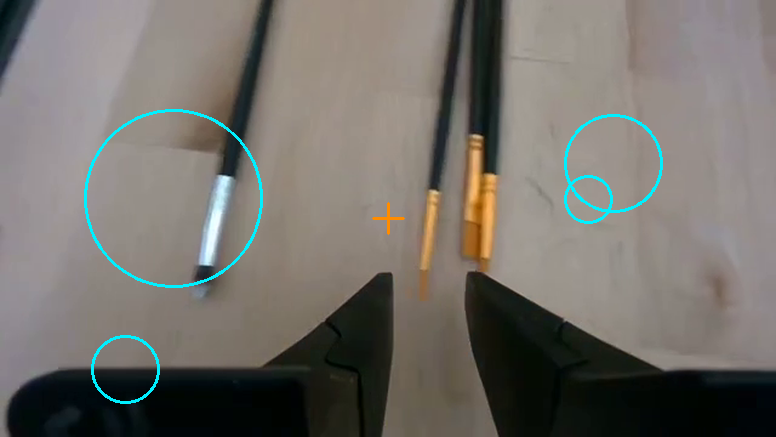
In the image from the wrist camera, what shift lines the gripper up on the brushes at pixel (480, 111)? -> Approximately 0.020 m to the right and 0.043 m up.
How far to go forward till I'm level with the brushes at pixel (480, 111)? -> Around 0.046 m forward.
